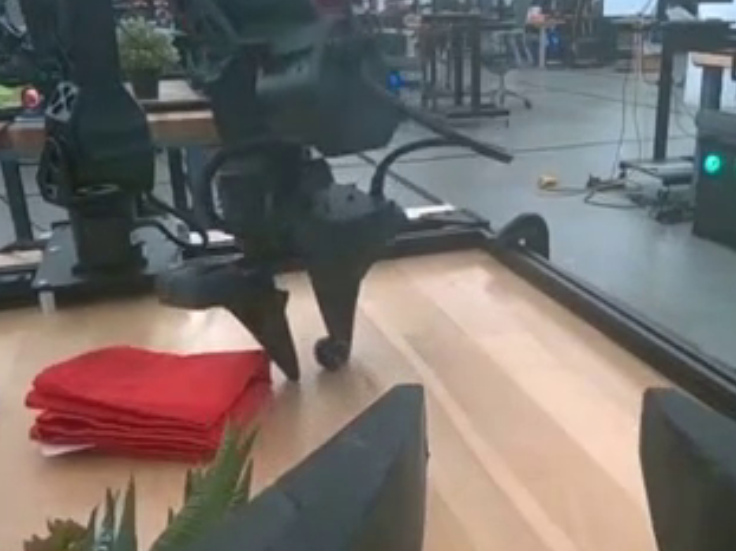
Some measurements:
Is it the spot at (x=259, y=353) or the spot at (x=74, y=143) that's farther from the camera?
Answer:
spot at (x=74, y=143)
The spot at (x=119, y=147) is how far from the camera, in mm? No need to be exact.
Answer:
706
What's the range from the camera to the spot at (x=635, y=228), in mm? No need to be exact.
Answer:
3904
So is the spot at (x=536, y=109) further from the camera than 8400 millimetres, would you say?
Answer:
No.
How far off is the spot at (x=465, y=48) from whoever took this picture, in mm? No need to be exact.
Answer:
4875
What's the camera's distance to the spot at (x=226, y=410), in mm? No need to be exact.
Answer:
485
